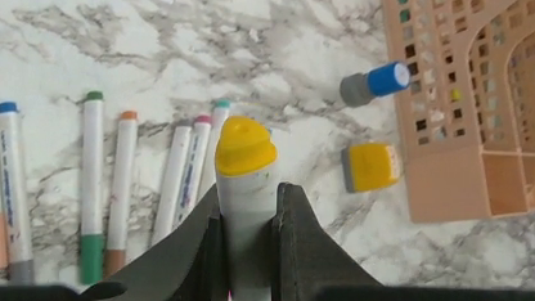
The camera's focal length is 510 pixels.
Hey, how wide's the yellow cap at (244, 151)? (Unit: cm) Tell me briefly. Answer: Something like 1.2 cm.
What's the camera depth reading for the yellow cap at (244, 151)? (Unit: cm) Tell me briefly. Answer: The depth is 10.6 cm.
